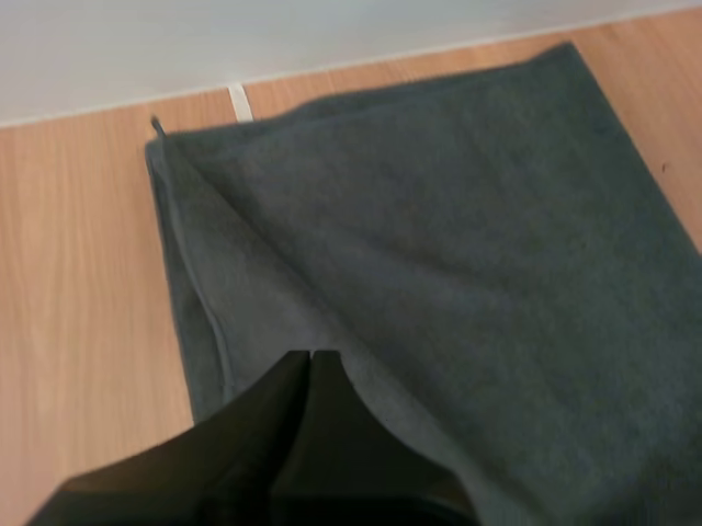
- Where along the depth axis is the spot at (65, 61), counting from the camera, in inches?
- 10.5 inches
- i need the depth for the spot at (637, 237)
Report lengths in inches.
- 12.6 inches
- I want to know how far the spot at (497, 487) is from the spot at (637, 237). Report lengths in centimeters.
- 21.1 centimeters
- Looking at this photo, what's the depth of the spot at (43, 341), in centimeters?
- 26.3 centimeters
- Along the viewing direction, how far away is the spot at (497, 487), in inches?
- 10.3 inches
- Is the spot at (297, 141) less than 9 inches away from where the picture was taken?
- No
